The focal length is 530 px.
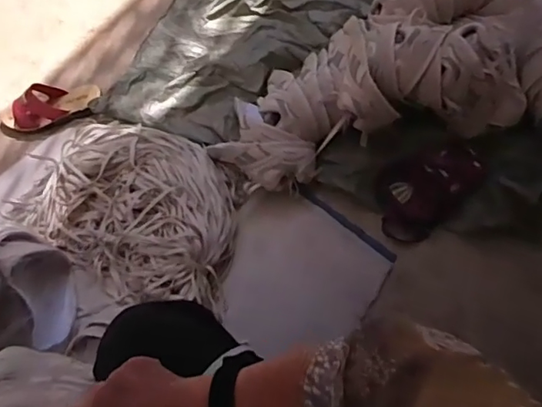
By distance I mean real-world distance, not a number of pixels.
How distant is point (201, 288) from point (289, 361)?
56.9 centimetres

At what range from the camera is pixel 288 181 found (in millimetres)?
1036

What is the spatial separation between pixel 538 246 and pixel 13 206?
1026 millimetres

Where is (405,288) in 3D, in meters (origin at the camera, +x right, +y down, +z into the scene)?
(0.252, 0.160, 0.997)

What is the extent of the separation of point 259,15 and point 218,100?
252 mm

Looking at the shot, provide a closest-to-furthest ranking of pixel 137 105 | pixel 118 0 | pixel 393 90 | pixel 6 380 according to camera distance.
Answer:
pixel 6 380 → pixel 393 90 → pixel 137 105 → pixel 118 0

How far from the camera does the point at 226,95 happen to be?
118.5cm

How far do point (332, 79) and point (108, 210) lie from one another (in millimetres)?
500

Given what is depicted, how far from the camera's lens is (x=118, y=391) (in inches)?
17.04

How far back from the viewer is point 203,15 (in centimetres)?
130.1

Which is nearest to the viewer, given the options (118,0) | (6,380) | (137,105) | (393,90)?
(6,380)

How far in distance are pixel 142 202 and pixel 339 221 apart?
1.281 ft

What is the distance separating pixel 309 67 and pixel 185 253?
1.529 ft

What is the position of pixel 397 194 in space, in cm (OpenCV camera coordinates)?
(24.7, -1.7, 103.8)

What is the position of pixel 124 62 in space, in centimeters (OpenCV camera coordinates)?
(-34.8, -33.4, 127.2)

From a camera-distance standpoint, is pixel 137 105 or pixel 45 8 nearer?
pixel 137 105

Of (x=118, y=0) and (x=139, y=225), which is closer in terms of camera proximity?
(x=139, y=225)

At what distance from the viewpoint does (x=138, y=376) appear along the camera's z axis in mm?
444

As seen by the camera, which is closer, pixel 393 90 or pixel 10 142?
pixel 393 90

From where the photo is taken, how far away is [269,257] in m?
1.10

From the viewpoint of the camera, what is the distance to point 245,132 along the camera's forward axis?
1.02 meters

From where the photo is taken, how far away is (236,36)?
125.1cm

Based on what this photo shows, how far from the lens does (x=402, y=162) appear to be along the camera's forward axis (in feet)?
3.55
